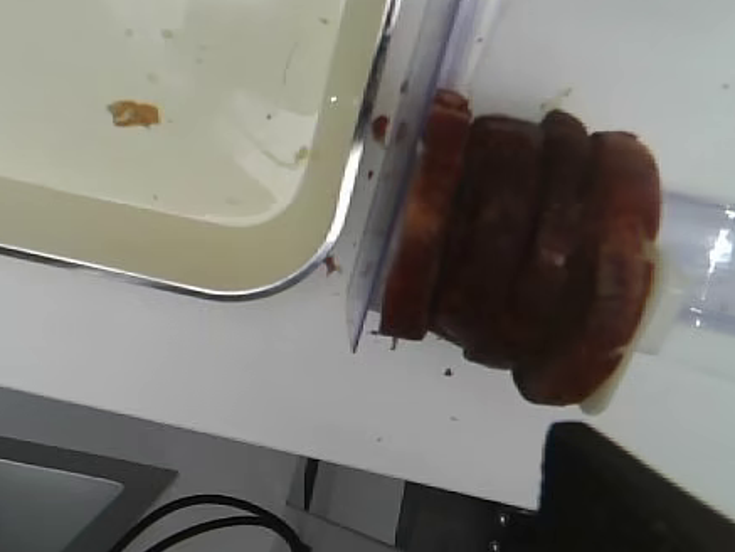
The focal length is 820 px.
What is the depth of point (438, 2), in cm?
20.0
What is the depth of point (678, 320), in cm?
22.7
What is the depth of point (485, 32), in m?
0.202
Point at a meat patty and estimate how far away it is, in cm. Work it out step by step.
Pixel: (414, 271)
Edge pixels: (399, 338), (453, 93)
Size in pixels = √((453 − 399)² + (338 − 93)²) = 251 px
Physical size ≈ 5.3 cm
Distance = focal length × physical size / size in pixels = 820 × 5.3 / 251 = 17.3 cm
